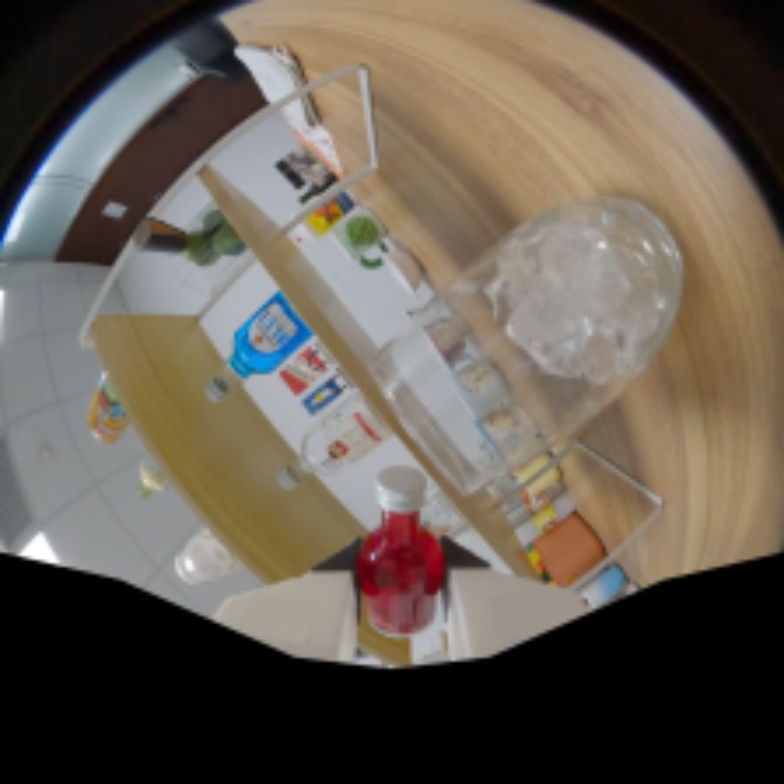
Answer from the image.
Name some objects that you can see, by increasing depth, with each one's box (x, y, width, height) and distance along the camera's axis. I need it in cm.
glass jar: [371, 196, 311, 298]; 7.4 cm
blue bottle: [206, 294, 106, 108]; 17.9 cm
clear plastic bottle: [276, 392, 116, 98]; 19.2 cm

